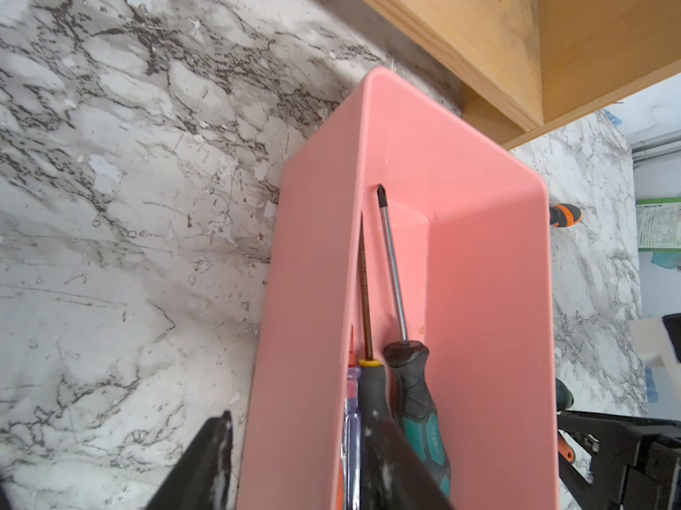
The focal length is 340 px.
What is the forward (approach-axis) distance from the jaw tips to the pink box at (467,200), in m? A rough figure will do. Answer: 0.16 metres
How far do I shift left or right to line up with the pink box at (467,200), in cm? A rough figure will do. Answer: right: 12 centimetres
